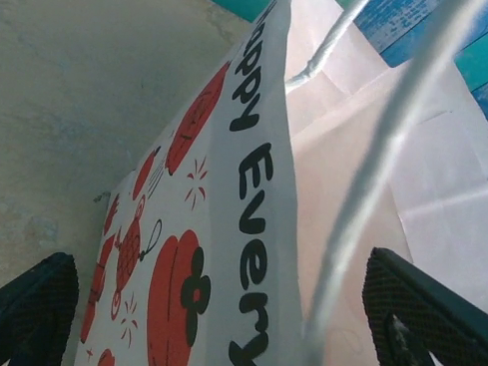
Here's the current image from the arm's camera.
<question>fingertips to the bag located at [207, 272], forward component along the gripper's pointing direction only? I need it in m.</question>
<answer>The bag located at [207, 272] is 0.020 meters ahead.</answer>
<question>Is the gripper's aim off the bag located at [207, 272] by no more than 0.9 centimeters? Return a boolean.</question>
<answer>false</answer>
